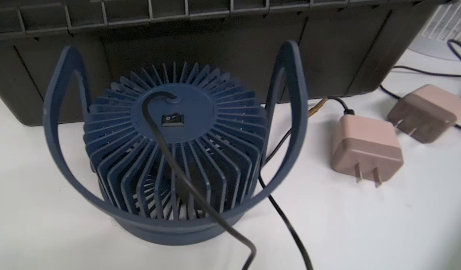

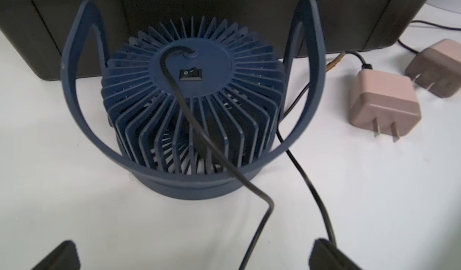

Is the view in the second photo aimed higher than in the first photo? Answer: no
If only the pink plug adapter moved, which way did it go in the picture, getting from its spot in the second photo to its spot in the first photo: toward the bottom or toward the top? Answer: toward the bottom
